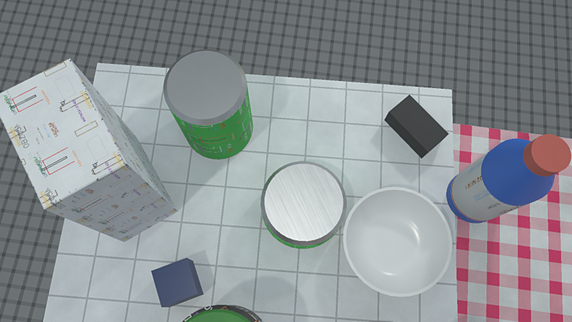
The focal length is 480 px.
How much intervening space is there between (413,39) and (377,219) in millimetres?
1000

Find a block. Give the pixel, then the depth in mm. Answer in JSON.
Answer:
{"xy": [415, 126], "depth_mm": 505}

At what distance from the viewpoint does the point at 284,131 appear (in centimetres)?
52.7

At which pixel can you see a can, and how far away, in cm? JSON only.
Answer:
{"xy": [303, 204], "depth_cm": 46.9}

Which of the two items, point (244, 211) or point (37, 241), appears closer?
point (244, 211)

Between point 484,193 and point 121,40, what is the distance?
119.0 centimetres

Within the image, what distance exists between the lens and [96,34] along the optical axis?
1362mm

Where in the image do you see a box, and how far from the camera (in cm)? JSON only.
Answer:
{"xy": [82, 154], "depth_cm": 33.3}

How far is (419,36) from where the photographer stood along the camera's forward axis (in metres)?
1.374

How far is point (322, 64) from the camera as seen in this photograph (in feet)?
4.412

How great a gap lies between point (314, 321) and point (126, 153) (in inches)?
9.64

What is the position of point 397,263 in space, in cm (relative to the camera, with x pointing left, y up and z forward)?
(-11.2, -10.3, 48.4)

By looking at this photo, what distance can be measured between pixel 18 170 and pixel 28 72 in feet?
0.919

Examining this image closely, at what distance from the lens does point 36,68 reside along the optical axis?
133.0cm

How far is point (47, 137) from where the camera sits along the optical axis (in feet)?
1.105

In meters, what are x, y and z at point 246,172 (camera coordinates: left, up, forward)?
(0.043, -0.012, 0.514)

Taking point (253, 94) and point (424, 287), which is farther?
point (253, 94)

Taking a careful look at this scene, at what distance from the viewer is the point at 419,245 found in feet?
1.605

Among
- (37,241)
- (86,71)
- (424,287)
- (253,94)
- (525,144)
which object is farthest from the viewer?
(86,71)

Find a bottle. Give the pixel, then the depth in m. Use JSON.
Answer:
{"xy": [507, 177], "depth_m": 0.391}

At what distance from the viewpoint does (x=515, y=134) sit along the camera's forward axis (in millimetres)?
531
